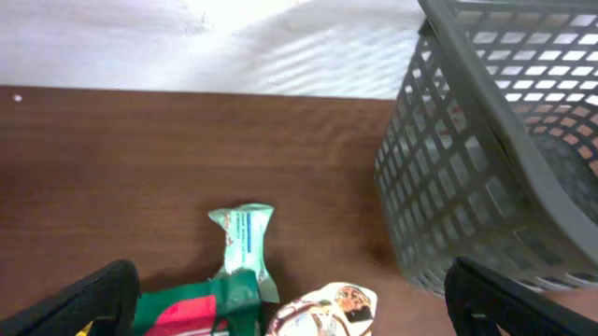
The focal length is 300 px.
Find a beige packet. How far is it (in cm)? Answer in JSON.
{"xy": [322, 313], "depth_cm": 30.1}
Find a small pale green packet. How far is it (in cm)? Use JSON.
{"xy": [243, 238], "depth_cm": 35.6}
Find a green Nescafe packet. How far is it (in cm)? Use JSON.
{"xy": [196, 313], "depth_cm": 31.3}
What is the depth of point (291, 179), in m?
0.46
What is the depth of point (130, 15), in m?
0.41
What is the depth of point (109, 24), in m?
0.42
